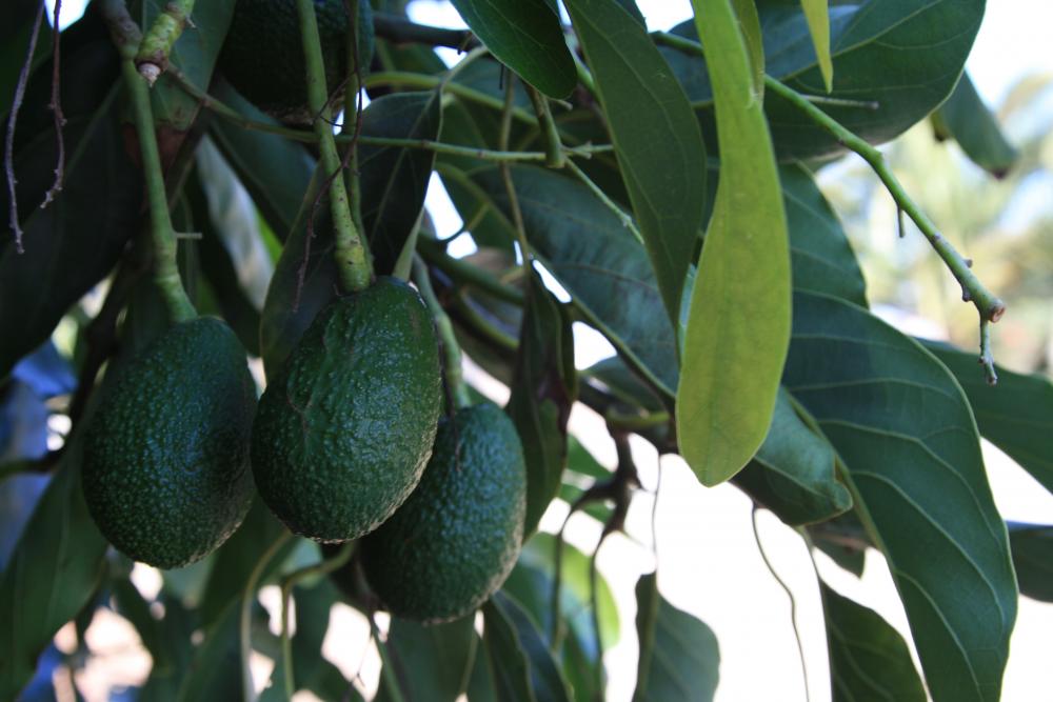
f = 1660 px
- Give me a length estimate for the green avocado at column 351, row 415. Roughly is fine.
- 9 cm
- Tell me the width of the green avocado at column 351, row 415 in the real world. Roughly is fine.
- 6 cm
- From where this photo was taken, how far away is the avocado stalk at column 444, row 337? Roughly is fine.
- 68 cm
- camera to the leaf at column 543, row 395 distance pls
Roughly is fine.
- 73 cm
